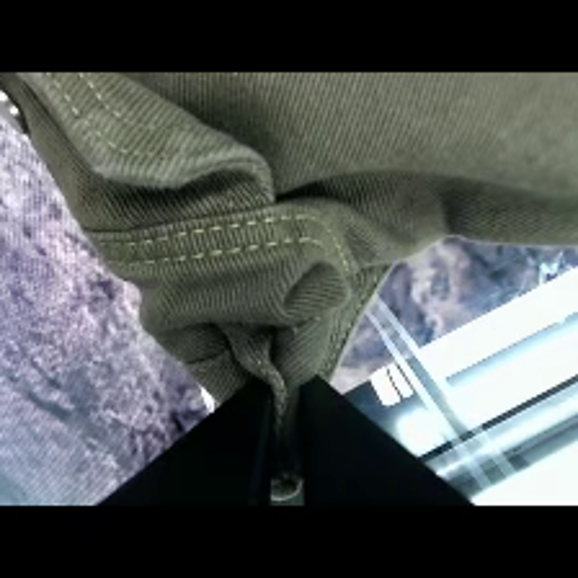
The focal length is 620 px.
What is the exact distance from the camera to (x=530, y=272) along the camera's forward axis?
0.144m

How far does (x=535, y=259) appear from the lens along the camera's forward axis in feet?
0.468

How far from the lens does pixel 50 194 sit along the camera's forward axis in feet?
0.466

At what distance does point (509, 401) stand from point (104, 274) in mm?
106

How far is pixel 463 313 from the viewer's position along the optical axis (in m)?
0.147

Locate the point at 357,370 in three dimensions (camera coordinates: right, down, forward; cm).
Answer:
(2.2, 1.8, 15.0)

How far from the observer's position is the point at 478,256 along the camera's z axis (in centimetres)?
14.1

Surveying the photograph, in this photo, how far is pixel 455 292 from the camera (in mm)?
144

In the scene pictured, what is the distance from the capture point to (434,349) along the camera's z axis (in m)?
0.150

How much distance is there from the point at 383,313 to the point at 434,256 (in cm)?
1.8

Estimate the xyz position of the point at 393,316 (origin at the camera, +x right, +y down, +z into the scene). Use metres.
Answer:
(0.029, 0.004, 0.145)

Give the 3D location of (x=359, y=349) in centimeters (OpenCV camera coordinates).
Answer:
(2.2, 1.2, 14.9)

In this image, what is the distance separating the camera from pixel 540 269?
5.66 inches

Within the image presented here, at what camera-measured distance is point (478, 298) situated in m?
0.145

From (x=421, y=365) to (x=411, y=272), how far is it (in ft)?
0.081
